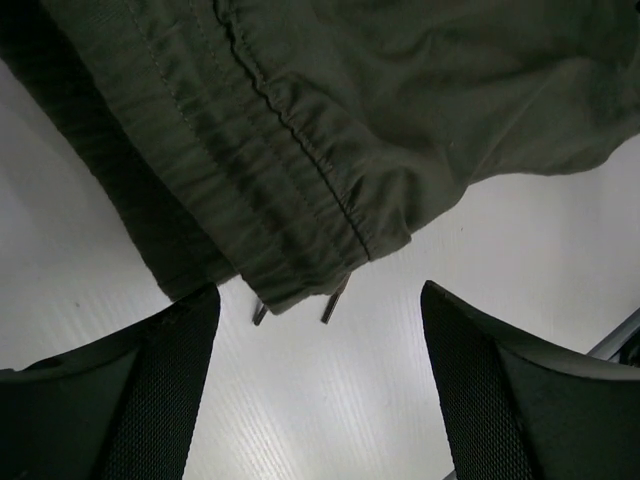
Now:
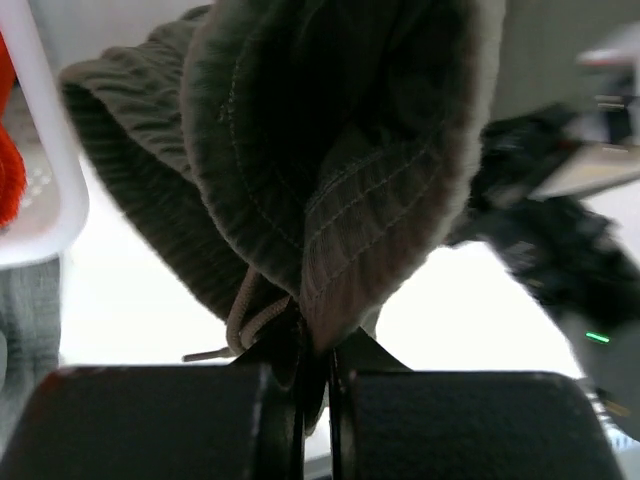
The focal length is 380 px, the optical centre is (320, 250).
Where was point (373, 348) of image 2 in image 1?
on the gripper
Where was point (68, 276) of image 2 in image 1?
out of view
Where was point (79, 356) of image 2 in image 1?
out of view
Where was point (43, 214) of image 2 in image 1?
out of view
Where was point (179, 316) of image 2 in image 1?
out of view
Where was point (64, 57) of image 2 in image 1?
out of view
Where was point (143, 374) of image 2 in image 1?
on the gripper
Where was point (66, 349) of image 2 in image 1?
out of view
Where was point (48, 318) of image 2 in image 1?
out of view
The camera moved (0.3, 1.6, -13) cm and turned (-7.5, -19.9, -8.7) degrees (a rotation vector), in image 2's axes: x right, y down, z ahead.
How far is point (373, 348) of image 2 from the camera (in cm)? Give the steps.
Same point in image 1: it moves with the camera, so can't triangulate
Depth ~ 8.2 cm
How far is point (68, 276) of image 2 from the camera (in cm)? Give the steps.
Same point in image 1: out of view, so can't triangulate
Depth ~ 30.3 cm
